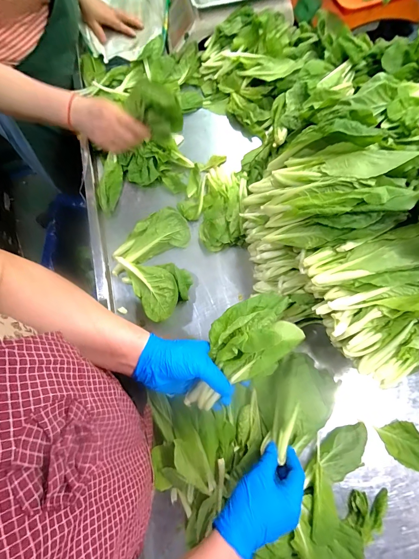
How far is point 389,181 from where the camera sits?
37.0 centimetres

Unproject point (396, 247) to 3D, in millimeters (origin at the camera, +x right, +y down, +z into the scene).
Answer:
(244, -42, 380)

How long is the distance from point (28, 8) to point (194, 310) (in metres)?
0.660

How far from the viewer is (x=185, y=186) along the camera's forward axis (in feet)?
2.082

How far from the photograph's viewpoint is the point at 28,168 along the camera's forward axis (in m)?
1.394

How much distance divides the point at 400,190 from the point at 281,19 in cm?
58.9

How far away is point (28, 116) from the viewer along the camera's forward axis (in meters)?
0.528

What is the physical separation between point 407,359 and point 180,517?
429 millimetres

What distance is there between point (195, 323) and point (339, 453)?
12.71 inches

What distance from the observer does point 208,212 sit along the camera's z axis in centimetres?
59.9

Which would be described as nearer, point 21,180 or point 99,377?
point 99,377

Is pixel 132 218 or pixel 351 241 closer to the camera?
pixel 351 241

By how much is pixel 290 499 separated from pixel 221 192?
517 mm

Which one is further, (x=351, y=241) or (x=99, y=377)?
(x=351, y=241)

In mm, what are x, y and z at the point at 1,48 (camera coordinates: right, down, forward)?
(-418, -463, 586)

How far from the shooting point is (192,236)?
1.978 feet

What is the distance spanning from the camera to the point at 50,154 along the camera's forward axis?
81.1cm

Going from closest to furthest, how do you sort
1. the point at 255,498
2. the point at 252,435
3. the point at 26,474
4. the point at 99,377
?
1. the point at 26,474
2. the point at 99,377
3. the point at 255,498
4. the point at 252,435

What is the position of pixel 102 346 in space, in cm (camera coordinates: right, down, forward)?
(-13.2, 8.2, 35.8)

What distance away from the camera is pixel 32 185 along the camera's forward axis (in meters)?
1.427

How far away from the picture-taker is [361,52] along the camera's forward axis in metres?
0.574

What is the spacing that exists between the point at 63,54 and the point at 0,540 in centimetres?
87.2

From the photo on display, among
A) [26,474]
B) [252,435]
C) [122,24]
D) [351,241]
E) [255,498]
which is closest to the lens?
[26,474]
